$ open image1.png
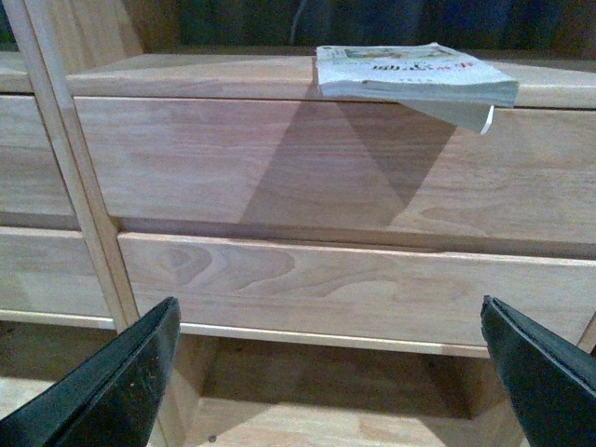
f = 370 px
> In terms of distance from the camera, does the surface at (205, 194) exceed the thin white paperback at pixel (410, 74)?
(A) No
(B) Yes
B
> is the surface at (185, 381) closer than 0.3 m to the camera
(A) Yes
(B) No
B
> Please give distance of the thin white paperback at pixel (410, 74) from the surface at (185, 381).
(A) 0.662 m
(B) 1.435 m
A
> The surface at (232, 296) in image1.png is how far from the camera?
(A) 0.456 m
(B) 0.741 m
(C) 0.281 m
A
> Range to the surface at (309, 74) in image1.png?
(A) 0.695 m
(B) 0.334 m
B
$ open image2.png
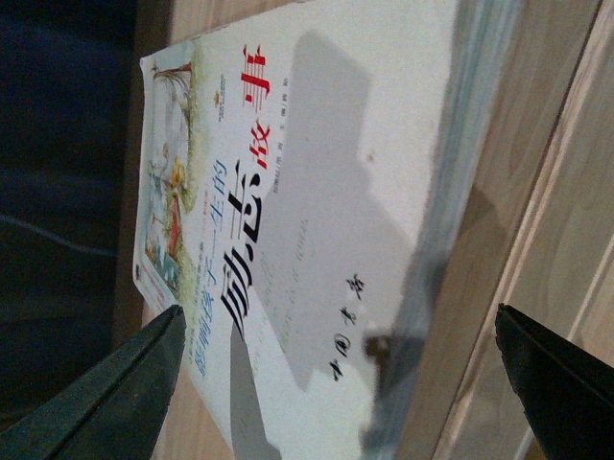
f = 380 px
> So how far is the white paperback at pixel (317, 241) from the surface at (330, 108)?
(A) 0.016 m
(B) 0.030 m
B
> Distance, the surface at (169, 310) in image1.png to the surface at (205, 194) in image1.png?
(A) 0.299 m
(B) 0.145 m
A
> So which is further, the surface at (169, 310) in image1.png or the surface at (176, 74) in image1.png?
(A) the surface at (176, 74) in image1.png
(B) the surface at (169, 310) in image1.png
A
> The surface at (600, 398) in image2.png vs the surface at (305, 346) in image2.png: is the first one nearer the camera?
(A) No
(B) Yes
B
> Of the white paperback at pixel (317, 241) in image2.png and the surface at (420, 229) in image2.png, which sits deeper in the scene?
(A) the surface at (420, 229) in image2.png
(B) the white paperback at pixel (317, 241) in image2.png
B
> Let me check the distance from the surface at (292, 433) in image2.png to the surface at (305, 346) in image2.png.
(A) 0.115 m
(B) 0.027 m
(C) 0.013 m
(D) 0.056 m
B
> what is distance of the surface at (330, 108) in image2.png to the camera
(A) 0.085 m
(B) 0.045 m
A
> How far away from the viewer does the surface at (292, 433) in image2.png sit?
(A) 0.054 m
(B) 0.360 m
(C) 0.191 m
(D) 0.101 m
D
